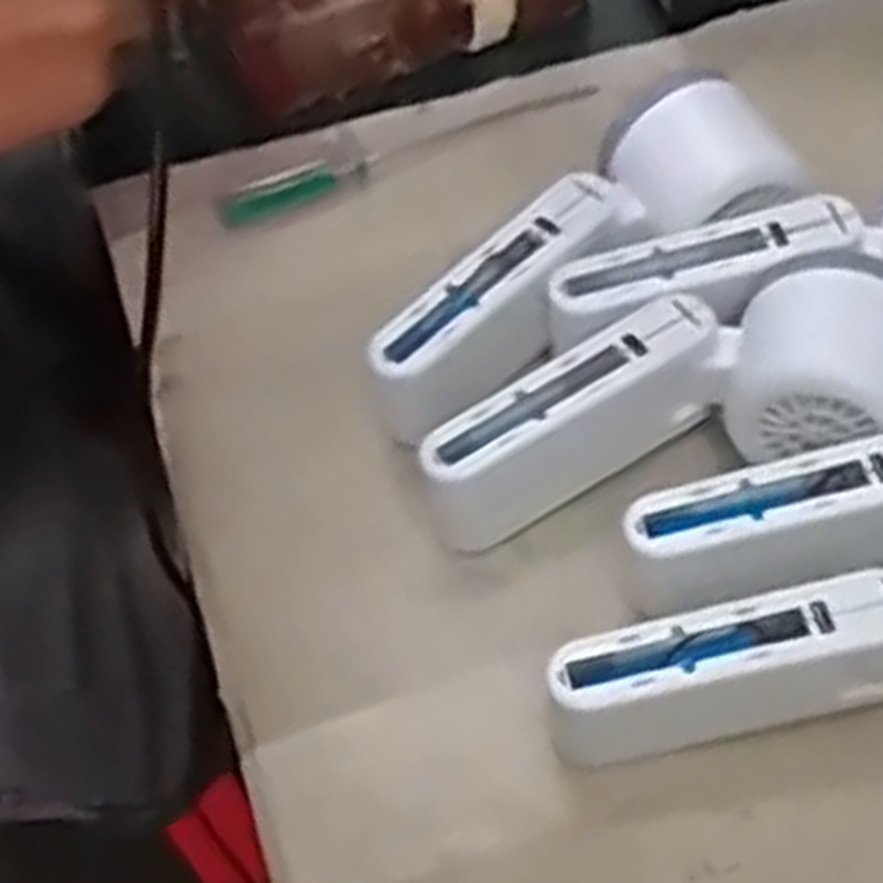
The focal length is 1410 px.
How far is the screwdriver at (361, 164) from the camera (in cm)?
53.4
